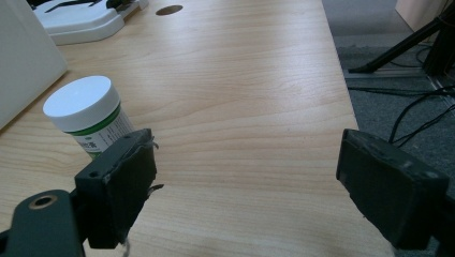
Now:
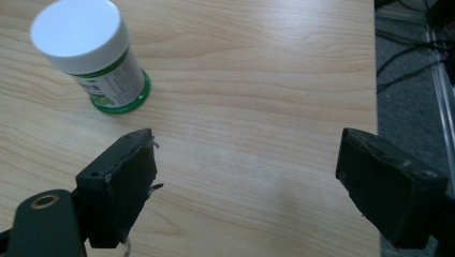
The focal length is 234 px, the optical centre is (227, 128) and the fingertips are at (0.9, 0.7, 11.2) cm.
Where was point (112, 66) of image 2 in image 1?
[104, 122]
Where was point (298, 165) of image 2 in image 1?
[287, 193]
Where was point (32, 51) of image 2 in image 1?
[53, 134]
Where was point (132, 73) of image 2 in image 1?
[124, 130]
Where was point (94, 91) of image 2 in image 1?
[92, 149]
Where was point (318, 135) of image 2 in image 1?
[303, 162]
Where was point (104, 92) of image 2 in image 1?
[100, 149]
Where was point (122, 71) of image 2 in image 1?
[115, 127]
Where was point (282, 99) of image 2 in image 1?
[264, 136]
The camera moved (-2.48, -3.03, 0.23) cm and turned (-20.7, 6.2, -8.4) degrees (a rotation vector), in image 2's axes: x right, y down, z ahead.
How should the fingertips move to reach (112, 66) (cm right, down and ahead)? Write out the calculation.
Same point in image 1: (104, 122)
Lens distortion: small
With the camera's turn undone = (104, 122) rotated by (20.7, -6.2, 8.4) degrees = (64, 5)
Shift in y = 5 − 66 = -61 px
Pixels from centre = 5 − 128 = -123 px
Depth = (focal length × move down − pixels from centre × move ahead) ÷ shift = (234 × (-3.03) − (-123) × 0.23) ÷ (-61) = (-709.02 − (-28.29)) ÷ (-61) = -680.73 ÷ (-61) = 11.2 cm
Right of the camera = (x − centre x) × depth ÷ focal length = (112 − 227) × 11.2 ÷ 234 = -5.5 cm
Down from the camera = (y − centre y) × depth ÷ focal length = (66 − 128) × 11.2 ÷ 234 = -3.0 cm
Offset = (right, down, depth) − fingertips = (-5.5, -3.0, 11.2) − (0.9, 0.7, 11.2) = (-6.4, -3.7, 0.0) cm
Between the fingers? no
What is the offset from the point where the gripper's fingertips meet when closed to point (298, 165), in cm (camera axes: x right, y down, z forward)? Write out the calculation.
Same point in image 1: (287, 193)
Lens distortion: small
With the camera's turn undone = (287, 193) rotated by (20.7, -6.2, 8.4) degrees = (255, 112)
Shift in y = 112 − 165 = -53 px
Pixels from centre = 112 − 128 = -16 px
Depth = (focal length × move down − pixels from centre × move ahead) ÷ shift = (234 × (-3.03) − (-16) × 0.23) ÷ (-53) = (-709.02 − (-3.68)) ÷ (-53) = -705.34 ÷ (-53) = 13.3 cm
Right of the camera = (x − centre x) × depth ÷ focal length = (298 − 227) × 13.3 ÷ 234 = 4.0 cm
Down from the camera = (y − centre y) × depth ÷ focal length = (165 − 128) × 13.3 ÷ 234 = 2.1 cm
Offset = (right, down, depth) − fingertips = (4.0, 2.1, 13.3) − (0.9, 0.7, 11.2) = (3.1, 1.4, 2.1) cm
Between the fingers? no
